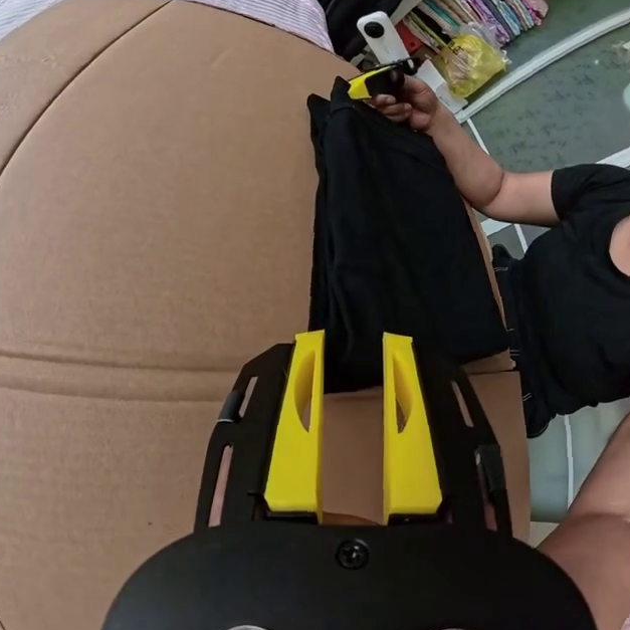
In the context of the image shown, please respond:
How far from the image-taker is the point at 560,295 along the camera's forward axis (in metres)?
0.510

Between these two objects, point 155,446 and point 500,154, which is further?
point 500,154

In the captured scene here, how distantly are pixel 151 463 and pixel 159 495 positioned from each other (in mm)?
28

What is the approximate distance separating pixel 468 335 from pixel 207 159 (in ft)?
1.421

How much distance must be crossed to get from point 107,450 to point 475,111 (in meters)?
3.025

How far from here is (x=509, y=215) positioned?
25.63 inches

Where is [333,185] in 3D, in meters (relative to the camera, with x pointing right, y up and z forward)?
(0.019, 0.155, 0.321)

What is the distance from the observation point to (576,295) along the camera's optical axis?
473mm

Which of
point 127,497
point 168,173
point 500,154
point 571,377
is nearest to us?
point 127,497

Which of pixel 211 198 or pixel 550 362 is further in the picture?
pixel 550 362

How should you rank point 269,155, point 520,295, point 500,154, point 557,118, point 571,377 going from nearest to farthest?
point 269,155 < point 571,377 < point 520,295 < point 557,118 < point 500,154

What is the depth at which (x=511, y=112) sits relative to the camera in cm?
160.2

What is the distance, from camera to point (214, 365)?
24.8cm

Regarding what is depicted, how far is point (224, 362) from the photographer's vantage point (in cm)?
25.4

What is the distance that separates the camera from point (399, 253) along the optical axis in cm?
35.5

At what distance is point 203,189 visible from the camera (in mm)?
294

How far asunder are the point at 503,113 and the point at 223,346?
274.9cm

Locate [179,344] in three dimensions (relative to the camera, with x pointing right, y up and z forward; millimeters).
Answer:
(-121, -24, 238)

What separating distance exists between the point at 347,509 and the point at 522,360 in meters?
0.621

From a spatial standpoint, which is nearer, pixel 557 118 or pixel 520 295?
pixel 520 295

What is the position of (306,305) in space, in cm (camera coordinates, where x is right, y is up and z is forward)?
(-0.9, 1.0, 31.6)

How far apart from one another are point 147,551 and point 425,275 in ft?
1.470

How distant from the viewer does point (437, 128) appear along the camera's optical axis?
52.1 cm
